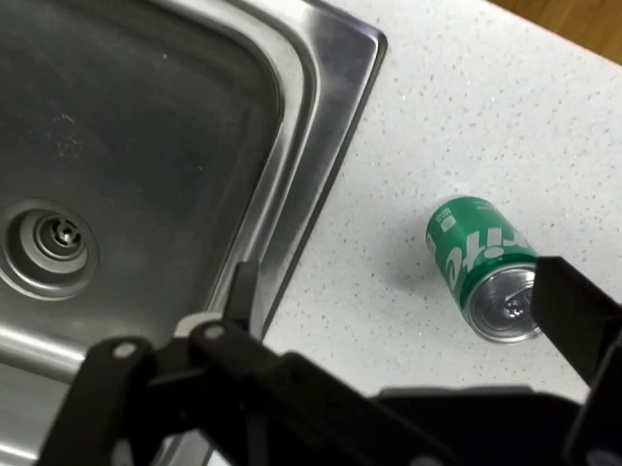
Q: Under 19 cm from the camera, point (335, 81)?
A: No.
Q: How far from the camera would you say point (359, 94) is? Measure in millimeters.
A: I'd estimate 352 mm.
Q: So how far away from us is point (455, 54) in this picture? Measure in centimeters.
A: That's 34.9 cm.
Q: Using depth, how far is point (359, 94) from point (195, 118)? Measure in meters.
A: Best guess: 0.194 m.
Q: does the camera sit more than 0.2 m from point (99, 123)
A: Yes.
